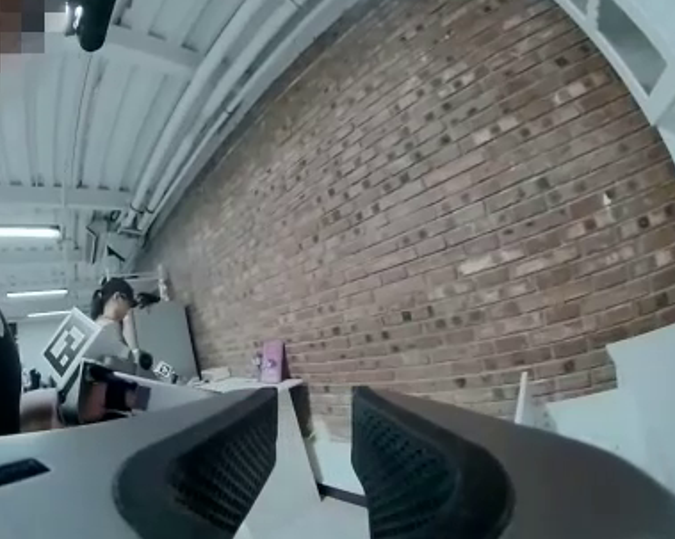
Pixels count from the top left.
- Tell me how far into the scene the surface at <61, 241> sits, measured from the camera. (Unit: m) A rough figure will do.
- Approx. 2.2 m
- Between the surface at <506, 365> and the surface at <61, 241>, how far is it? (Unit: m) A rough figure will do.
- Approx. 4.1 m
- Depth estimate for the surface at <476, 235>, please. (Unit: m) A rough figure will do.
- Approx. 0.9 m
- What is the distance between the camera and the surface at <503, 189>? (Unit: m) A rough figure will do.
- Approx. 0.8 m
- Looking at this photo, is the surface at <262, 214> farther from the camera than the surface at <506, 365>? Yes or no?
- Yes
